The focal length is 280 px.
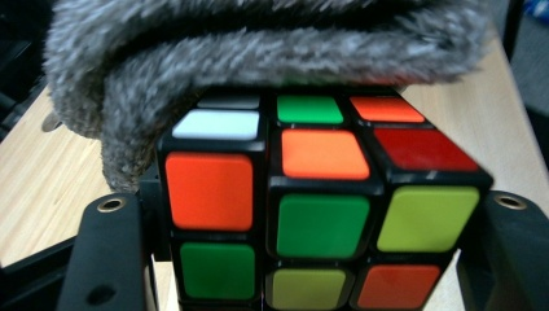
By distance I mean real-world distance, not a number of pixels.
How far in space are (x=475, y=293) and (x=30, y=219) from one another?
379 millimetres

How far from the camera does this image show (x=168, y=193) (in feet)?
0.198

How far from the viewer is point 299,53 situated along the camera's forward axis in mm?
81

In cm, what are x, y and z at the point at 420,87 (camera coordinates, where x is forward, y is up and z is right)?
(23.6, 5.8, 12.3)

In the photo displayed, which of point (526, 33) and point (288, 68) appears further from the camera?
point (526, 33)

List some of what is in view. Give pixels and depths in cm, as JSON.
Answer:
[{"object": "cloth", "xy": [259, 44], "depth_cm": 8.1}, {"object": "colour-tiled puzzle cube", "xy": [317, 219], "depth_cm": 5.8}]

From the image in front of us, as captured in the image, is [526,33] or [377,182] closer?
[377,182]

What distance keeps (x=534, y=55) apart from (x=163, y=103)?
4.590 feet

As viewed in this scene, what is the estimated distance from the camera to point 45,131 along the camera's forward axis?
1.236ft

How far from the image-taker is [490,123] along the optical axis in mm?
201

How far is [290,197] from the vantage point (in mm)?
55

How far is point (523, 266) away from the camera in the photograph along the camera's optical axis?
2.09 inches

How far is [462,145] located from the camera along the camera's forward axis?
0.652 feet

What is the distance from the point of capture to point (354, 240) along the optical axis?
0.201 ft

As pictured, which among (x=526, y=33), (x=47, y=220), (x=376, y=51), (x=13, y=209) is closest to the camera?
(x=376, y=51)

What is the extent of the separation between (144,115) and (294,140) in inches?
2.10

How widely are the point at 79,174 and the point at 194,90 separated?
0.298 m

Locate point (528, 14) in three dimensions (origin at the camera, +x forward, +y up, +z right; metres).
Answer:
(1.125, 0.566, 1.021)
